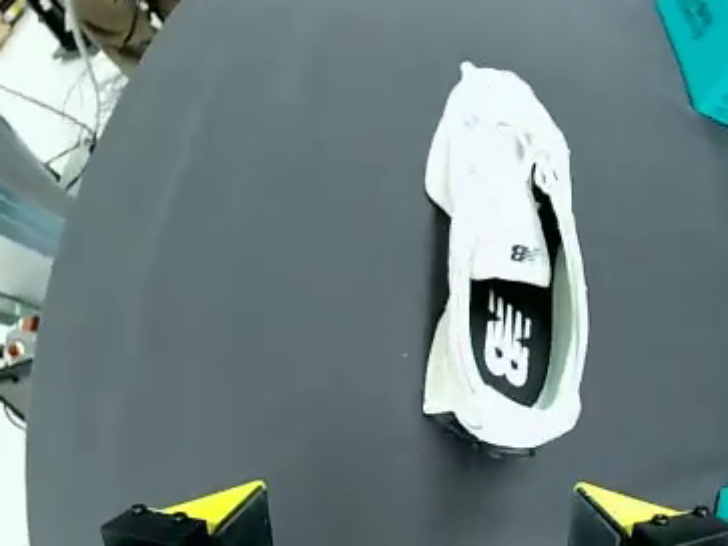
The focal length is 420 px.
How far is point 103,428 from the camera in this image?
29.8 cm

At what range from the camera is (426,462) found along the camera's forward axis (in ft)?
0.884

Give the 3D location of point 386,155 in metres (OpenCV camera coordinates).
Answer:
(0.017, -0.099, 0.346)

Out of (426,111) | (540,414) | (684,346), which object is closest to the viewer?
(540,414)

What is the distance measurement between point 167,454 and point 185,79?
0.376 metres

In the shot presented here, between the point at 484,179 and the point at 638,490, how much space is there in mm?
262

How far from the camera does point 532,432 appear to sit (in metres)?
0.176

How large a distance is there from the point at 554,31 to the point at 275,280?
0.401m

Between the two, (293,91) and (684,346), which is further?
(293,91)

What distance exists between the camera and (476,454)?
0.877 ft

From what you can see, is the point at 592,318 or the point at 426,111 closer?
the point at 592,318

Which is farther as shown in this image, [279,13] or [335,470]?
[279,13]

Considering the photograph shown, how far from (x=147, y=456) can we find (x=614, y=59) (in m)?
0.604

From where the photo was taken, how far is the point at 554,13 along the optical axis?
401mm

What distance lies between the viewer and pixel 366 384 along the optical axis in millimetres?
290

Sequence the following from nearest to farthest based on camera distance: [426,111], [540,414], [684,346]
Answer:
[540,414] → [684,346] → [426,111]

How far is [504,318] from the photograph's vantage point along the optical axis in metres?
0.260

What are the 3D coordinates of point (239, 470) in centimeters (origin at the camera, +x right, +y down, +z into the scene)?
(-9.7, 14.2, 27.9)

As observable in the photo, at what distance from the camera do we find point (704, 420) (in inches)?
9.89

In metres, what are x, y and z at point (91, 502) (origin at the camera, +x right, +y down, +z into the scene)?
(-0.255, 0.188, 0.279)

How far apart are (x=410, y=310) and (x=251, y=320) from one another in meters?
0.120

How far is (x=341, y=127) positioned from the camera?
0.359 metres

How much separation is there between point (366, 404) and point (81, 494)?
0.284 meters
